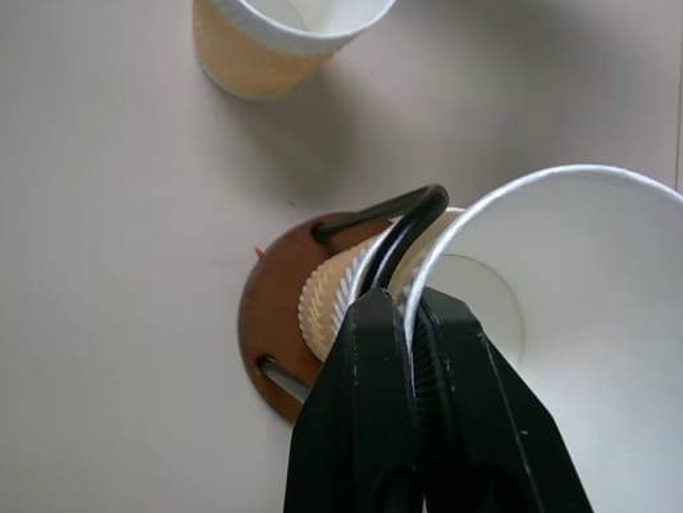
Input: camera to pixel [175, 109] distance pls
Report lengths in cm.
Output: 23
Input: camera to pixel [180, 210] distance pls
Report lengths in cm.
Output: 23
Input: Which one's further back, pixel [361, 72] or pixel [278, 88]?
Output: pixel [361, 72]
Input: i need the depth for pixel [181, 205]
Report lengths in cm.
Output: 23
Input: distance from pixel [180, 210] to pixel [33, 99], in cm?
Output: 7
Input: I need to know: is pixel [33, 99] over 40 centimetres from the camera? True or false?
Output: False.
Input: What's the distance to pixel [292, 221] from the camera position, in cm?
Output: 25
